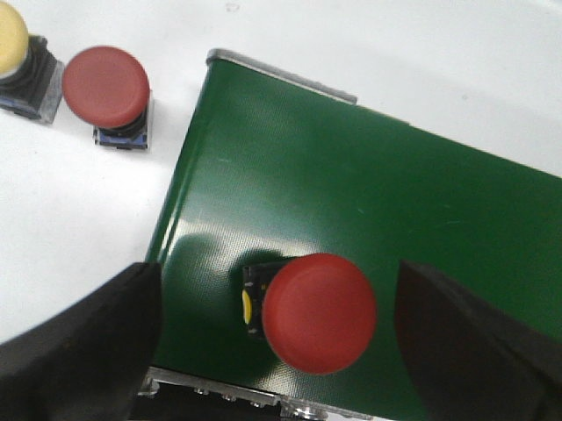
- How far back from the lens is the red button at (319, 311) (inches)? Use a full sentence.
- In this image, the depth of the red button at (319, 311) is roughly 5.4 inches.
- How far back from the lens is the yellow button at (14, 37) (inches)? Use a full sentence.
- In this image, the depth of the yellow button at (14, 37) is roughly 7.7 inches.
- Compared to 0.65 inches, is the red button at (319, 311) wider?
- Yes.
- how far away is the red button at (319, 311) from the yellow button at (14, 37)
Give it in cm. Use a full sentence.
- Going straight from the yellow button at (14, 37) to the red button at (319, 311) covers 18.2 centimetres.
